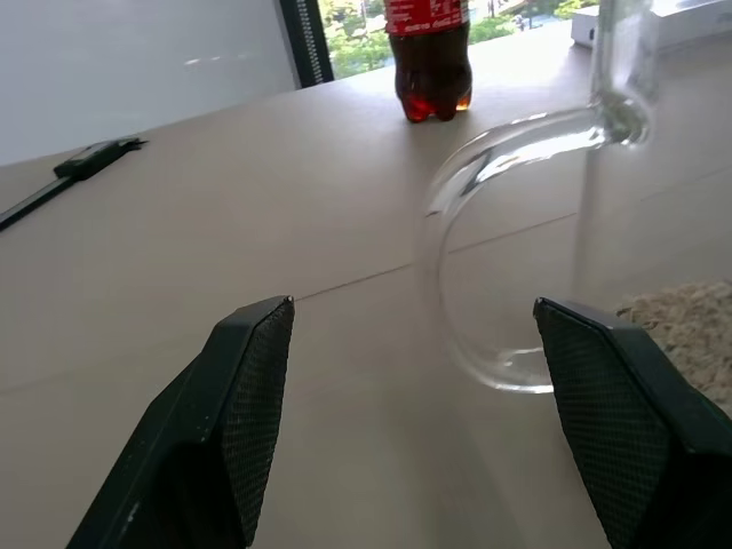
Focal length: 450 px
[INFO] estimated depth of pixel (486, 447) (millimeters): 118
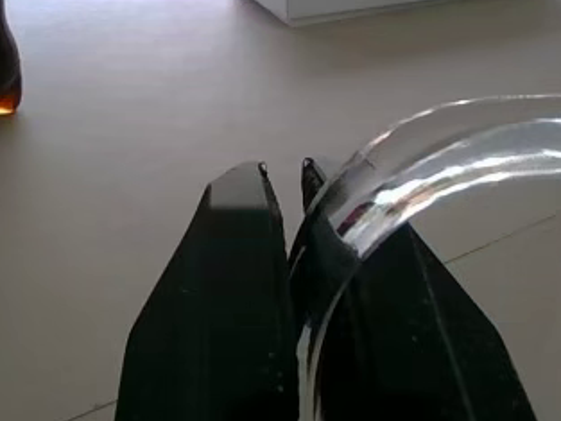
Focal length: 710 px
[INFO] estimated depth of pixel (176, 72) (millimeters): 388
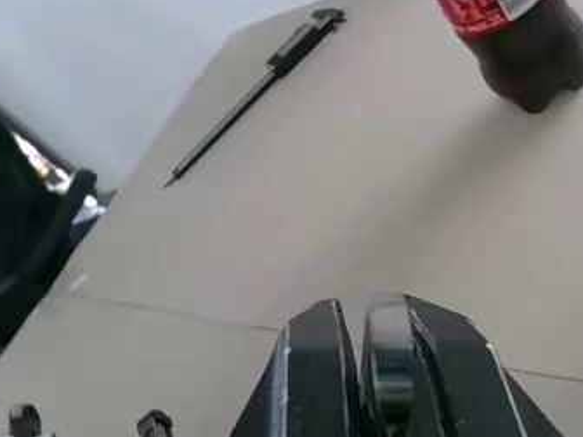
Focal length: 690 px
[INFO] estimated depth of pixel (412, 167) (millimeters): 435
